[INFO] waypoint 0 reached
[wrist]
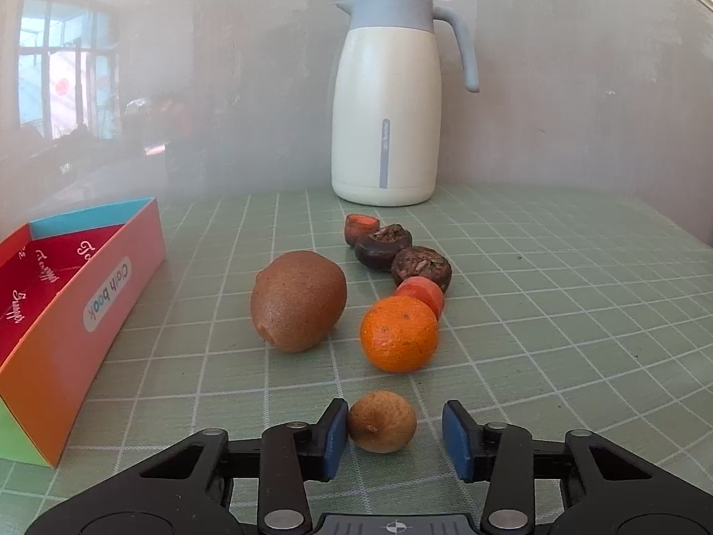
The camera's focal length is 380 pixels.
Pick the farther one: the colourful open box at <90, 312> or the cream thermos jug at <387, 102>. the cream thermos jug
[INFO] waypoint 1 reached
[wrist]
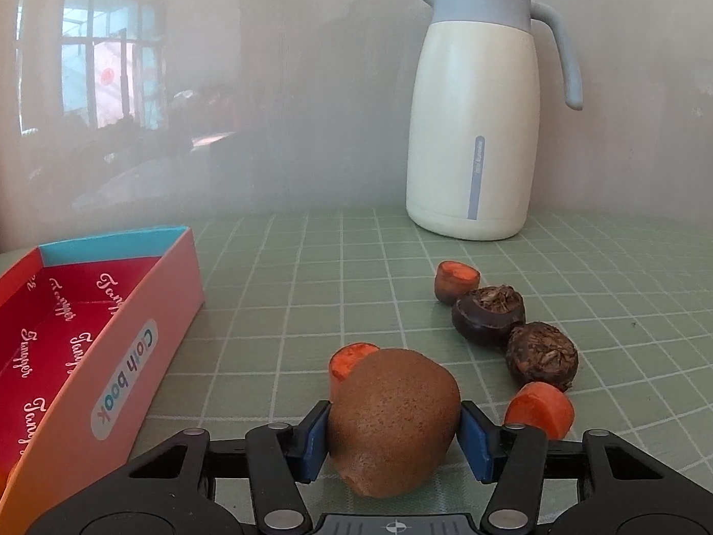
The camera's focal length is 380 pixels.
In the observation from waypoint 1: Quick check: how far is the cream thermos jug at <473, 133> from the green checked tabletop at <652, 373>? approximately 23.5 centimeters
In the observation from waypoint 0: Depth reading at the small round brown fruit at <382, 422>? approximately 13.3 centimeters
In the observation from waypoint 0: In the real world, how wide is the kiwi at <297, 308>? approximately 4.9 centimeters
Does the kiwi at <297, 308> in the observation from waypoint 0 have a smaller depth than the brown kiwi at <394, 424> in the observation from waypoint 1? no
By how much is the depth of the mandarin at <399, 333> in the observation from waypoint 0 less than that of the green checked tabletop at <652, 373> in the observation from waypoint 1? 2.6 centimeters
